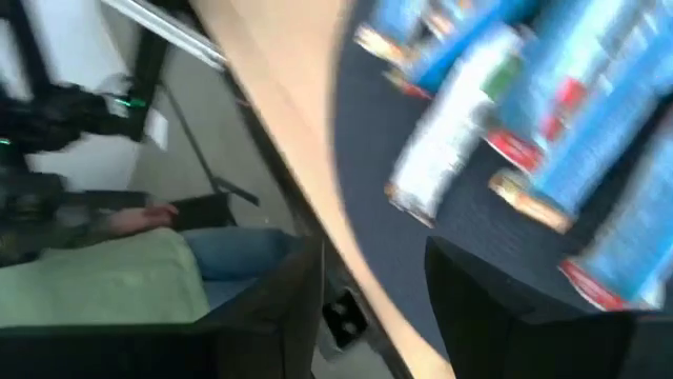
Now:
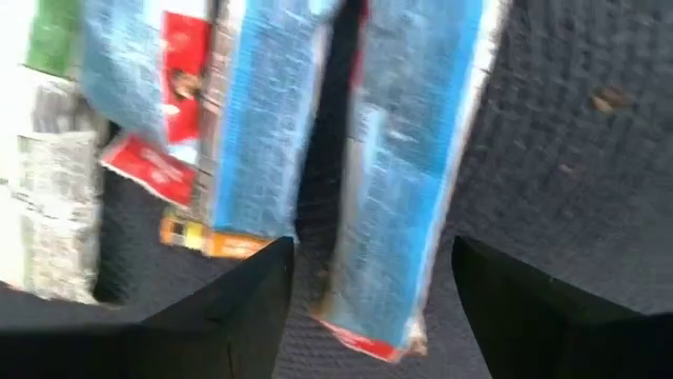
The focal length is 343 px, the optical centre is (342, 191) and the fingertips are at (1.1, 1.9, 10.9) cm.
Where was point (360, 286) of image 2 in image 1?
[623, 255]
